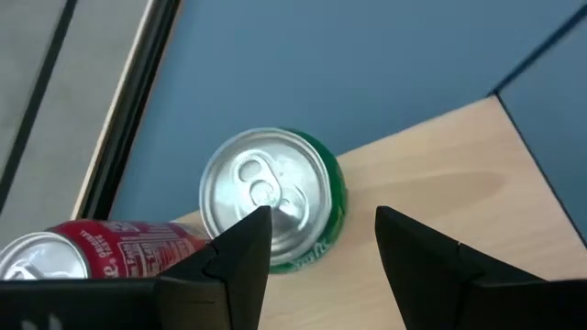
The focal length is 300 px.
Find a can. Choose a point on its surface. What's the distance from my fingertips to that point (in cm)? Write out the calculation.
Where the fingertips would meet: at (324, 220), depth ≈ 11.0 cm
Can: at (271, 168), depth ≈ 13.0 cm
Ahead = object depth − fingertip depth = 13.0 − 11.0 = 2.0 cm
Right of the fingertips ≈ -2.1 cm
Down from the fingertips ≈ -1.9 cm
Distance = √(ahead² + right² + down²) = √(2.0² + (-2.1)² + (-1.9)²) = 3.5 cm
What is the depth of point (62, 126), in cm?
138.4
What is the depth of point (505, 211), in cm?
21.7
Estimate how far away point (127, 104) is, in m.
0.32
